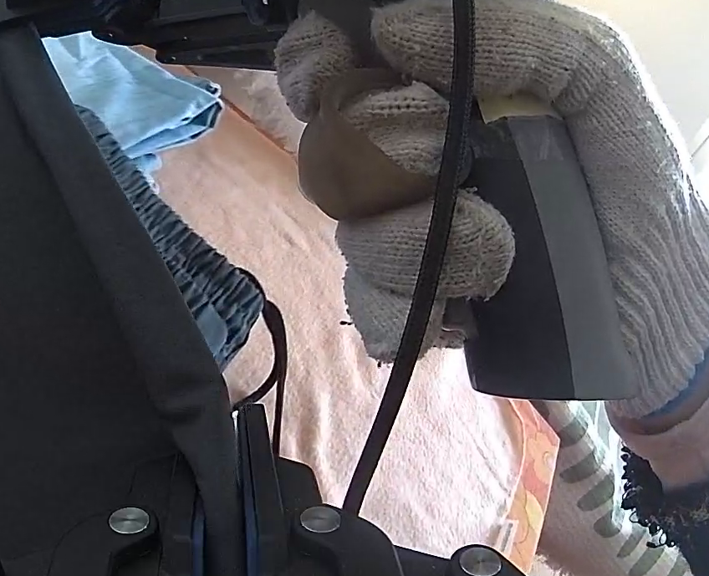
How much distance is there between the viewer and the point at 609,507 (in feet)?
1.52

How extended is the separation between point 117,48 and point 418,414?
33.1 centimetres

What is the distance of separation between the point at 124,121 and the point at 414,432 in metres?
0.26

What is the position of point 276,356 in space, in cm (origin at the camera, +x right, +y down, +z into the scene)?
(-4.3, 3.8, 28.0)

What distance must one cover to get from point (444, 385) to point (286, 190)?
19.3 centimetres

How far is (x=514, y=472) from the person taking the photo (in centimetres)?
35.3

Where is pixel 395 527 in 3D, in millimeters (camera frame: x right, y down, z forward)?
(28, 127, 257)

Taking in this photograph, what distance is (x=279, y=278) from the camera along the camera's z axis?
325 millimetres

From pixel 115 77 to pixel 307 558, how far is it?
31.8cm

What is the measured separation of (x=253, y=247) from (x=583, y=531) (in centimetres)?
46.1

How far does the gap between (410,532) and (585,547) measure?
36.4 cm

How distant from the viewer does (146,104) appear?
28.3 cm

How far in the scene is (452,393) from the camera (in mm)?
362

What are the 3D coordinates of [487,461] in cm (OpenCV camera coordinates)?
(9.9, 11.9, 34.1)

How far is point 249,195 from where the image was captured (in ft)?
1.20

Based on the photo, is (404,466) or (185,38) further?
(404,466)

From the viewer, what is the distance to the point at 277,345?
0.29m

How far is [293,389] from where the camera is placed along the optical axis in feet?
0.90

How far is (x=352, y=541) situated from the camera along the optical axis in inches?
2.92
